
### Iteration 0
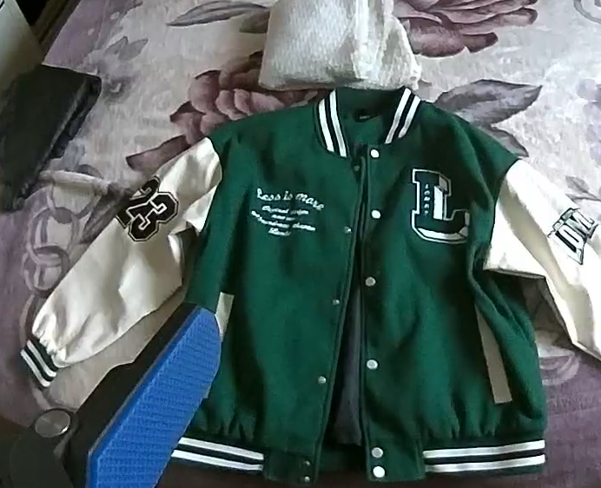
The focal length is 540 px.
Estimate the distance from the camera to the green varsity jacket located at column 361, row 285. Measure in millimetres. 803
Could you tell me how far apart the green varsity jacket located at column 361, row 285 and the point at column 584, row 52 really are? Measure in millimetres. 724
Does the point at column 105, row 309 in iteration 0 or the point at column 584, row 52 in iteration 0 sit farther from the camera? point at column 584, row 52 in iteration 0

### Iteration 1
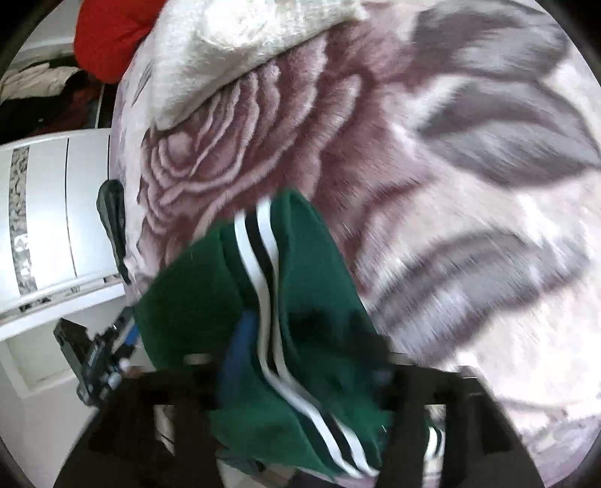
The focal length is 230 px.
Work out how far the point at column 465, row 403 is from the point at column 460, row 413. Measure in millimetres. 5
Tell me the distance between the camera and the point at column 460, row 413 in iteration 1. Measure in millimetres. 50
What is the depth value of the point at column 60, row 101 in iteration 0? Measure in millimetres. 1063
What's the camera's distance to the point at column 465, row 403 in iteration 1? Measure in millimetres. 53
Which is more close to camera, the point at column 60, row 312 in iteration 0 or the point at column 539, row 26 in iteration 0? point at column 60, row 312 in iteration 0
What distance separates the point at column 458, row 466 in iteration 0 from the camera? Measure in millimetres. 665
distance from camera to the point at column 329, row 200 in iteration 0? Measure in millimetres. 871
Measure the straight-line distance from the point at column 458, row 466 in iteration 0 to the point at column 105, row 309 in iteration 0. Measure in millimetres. 580
